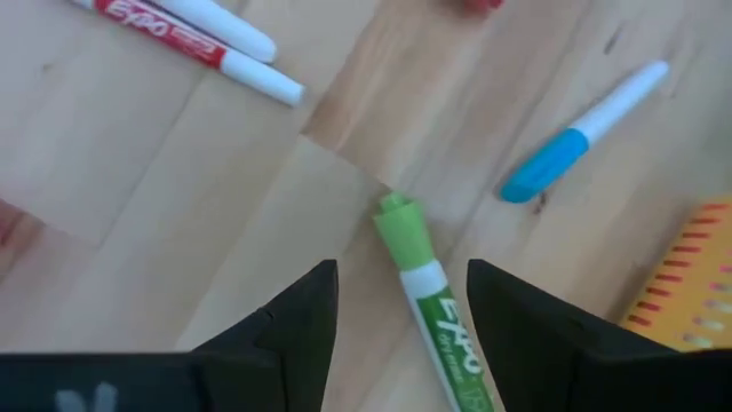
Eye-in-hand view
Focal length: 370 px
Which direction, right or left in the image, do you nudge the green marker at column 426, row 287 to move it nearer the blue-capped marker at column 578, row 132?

right

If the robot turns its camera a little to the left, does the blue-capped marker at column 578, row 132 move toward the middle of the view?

no

